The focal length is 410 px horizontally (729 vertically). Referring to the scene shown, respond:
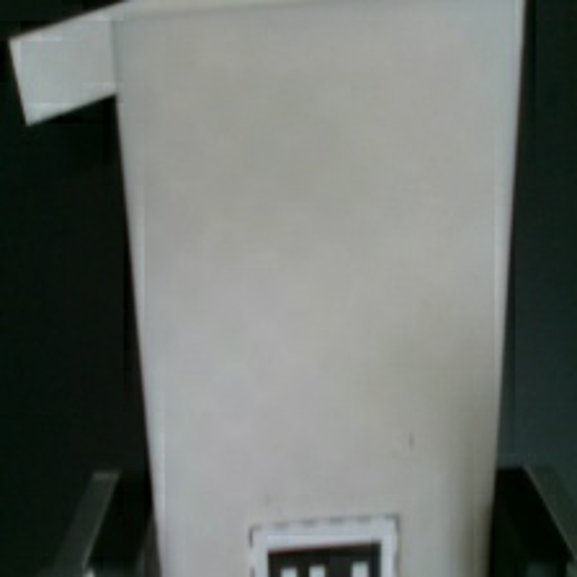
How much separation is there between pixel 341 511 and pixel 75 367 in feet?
0.68

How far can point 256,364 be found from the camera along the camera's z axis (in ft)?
0.23

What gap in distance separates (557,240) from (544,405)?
0.06m

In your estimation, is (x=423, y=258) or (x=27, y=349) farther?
(x=27, y=349)

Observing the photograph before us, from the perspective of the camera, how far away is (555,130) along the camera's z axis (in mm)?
237

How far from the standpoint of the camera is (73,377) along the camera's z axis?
23.4 centimetres

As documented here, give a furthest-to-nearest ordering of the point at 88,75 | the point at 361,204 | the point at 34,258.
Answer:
the point at 34,258 → the point at 88,75 → the point at 361,204

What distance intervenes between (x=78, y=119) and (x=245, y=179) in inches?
7.22

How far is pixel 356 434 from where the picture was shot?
0.07 metres

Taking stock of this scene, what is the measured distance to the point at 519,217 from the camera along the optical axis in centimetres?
24.3

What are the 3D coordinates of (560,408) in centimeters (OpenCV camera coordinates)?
(17.5, 4.6, 26.7)

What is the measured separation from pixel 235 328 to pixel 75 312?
19.5cm

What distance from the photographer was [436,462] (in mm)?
72

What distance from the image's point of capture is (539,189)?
242 millimetres

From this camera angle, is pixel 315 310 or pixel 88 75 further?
pixel 88 75

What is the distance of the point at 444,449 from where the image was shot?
72 mm

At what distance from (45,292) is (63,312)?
0.43 inches

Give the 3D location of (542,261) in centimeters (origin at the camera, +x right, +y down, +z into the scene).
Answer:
(15.2, -0.8, 24.9)

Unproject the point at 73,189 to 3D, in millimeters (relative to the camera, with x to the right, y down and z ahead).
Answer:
(-116, -28, 217)

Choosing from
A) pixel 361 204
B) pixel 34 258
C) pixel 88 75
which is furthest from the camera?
pixel 34 258

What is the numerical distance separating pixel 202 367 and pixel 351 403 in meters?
0.03

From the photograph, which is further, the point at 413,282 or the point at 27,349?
the point at 27,349

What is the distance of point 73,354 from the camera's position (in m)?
0.23
